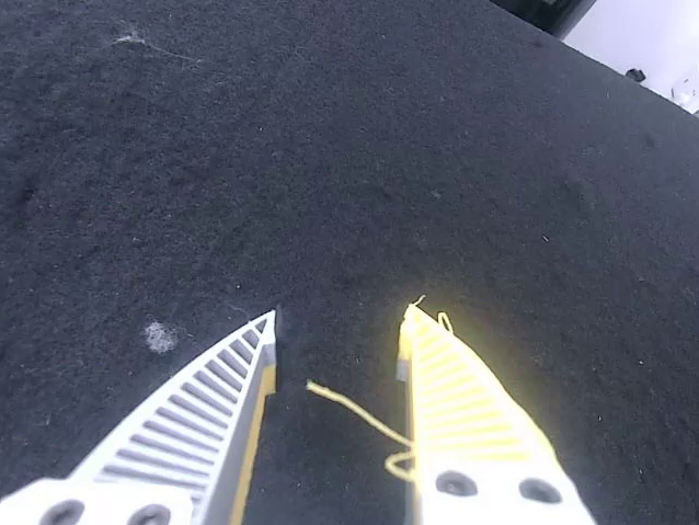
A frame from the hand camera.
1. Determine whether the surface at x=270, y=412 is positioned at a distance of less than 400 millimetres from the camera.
Yes.
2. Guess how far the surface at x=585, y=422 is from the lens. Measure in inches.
Roughly 8.5 inches.
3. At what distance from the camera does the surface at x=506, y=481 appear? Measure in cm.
Roughly 7.8 centimetres.
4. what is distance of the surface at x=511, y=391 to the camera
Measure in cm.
Roughly 21.2 centimetres.
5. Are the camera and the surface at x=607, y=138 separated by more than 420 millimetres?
No.
